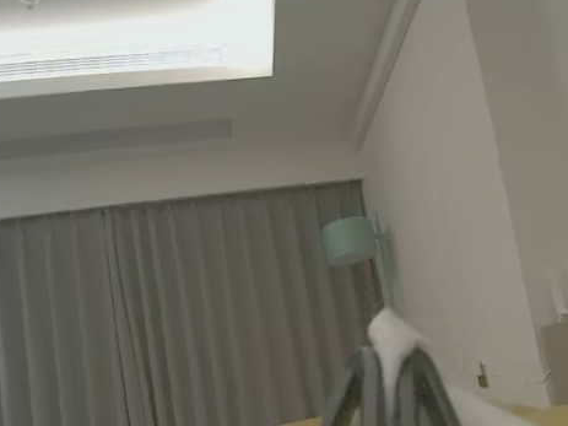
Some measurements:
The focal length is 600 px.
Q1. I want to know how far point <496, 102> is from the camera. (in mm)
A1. 1931 millimeters

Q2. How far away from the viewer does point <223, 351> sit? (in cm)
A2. 357.9 centimeters

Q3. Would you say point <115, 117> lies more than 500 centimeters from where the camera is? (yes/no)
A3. no

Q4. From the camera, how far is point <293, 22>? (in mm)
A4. 2802 millimeters

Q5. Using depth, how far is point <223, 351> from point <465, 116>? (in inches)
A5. 83.0 inches

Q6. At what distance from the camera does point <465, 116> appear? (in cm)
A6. 213.4 centimeters

